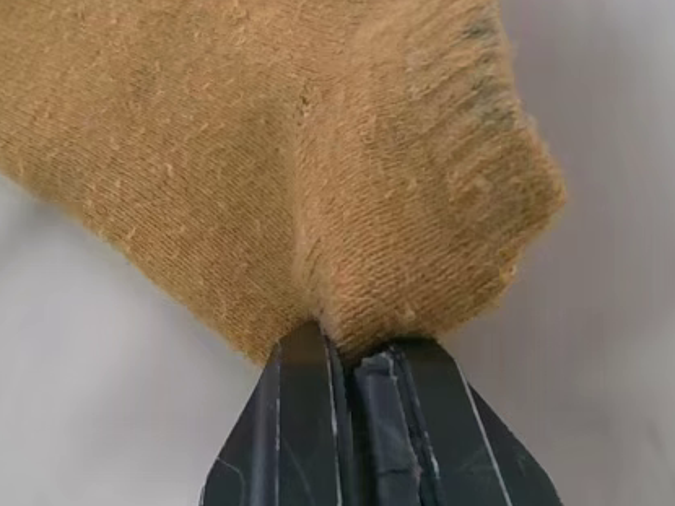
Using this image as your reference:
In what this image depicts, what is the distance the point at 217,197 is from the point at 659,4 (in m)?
0.079

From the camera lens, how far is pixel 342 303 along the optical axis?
0.255ft

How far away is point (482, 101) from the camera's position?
7.4 cm

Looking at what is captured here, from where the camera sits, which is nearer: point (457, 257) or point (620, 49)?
point (457, 257)

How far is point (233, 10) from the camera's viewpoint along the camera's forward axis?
10.0 cm

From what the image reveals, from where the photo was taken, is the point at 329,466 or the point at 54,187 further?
the point at 54,187

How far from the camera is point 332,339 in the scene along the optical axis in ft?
0.254

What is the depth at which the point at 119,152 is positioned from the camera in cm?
9.9

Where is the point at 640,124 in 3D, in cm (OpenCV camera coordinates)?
(4.7, -2.0, 10.5)

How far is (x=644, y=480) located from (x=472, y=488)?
0.157 ft

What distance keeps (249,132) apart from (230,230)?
0.049ft

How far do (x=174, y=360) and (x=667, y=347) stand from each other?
0.253ft

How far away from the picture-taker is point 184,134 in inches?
3.87

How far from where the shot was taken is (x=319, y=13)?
0.095m

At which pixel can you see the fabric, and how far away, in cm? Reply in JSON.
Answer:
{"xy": [257, 104], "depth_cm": 9.6}

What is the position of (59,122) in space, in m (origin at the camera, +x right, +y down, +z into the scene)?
(-0.045, -0.021, 0.101)

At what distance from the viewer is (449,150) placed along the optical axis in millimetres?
76
